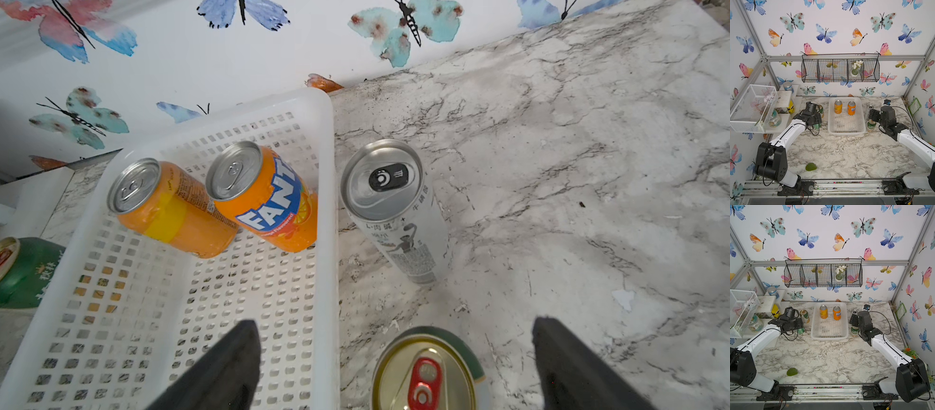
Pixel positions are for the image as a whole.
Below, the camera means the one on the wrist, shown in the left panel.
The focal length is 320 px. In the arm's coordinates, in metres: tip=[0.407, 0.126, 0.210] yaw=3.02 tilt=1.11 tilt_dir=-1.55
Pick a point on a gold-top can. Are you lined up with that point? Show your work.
Gold-top can: at (423, 388)
Going straight down, the gripper lands at: (435, 369)
Offset right in the image ≈ -0.006 m
Offset up in the image ≈ -0.008 m
Image right, in the arm's axes = (cos(yaw), sin(yaw)) = (cos(3.02), sin(3.02)) = (-0.993, 0.121)
Image up, in the arm's axes = (-sin(yaw), cos(yaw)) = (-0.121, -0.993)
Move = offset right * image right + offset up * image up = -0.006 * (-0.993, 0.121) + (-0.008) * (-0.121, -0.993) = (0.007, 0.007) m
Goal = tip + move = (0.407, 0.126) + (0.007, 0.007) = (0.414, 0.133) m
Distance to move = sqrt(0.007^2 + 0.007^2) = 0.010 m
Lined up (within 0.02 m)? 0.010 < 0.02, so yes
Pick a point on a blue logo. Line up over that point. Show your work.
Blue logo: at (270, 206)
Going straight down, the gripper lands at: (435, 369)
Offset right in the image ≈ -0.133 m
Offset up in the image ≈ 0.112 m
Image right, in the arm's axes = (cos(yaw), sin(yaw)) = (cos(3.02), sin(3.02)) = (-0.993, 0.121)
Image up, in the arm's axes = (-sin(yaw), cos(yaw)) = (-0.121, -0.993)
Move = offset right * image right + offset up * image up = -0.133 * (-0.993, 0.121) + 0.112 * (-0.121, -0.993) = (0.119, -0.127) m
Goal = tip + move = (0.407, 0.126) + (0.119, -0.127) = (0.526, -0.001) m
Distance to move = sqrt(0.119^2 + (-0.127)^2) = 0.174 m
Lined up already (within 0.02 m)? 0.174 >= 0.02, so no
